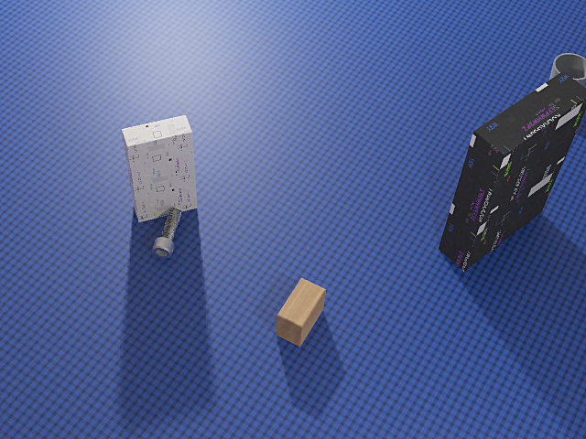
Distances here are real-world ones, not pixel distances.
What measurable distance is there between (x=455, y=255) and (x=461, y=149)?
241 mm

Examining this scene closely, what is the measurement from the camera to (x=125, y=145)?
4.255 feet

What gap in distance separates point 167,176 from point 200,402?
0.345 m

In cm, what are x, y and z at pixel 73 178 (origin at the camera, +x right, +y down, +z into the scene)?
(-35.8, -6.7, 147.3)

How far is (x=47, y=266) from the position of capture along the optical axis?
1.367 meters

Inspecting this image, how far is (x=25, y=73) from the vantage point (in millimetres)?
1613

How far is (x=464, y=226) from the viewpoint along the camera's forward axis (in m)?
1.330

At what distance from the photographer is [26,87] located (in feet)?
5.225

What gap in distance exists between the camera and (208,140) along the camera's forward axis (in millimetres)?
1536

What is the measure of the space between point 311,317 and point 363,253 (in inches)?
6.62

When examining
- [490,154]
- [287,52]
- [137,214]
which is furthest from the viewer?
[287,52]

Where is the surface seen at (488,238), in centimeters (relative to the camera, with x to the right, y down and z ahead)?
(29.6, 2.8, 136.7)

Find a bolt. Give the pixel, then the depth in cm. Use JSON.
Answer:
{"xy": [168, 234], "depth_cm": 138.5}

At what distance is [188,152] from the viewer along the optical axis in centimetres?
133.4

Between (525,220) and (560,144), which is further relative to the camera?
(525,220)

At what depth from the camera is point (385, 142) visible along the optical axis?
1.551m

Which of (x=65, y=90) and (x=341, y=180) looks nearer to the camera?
(x=341, y=180)

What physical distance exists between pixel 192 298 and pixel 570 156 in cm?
69.8
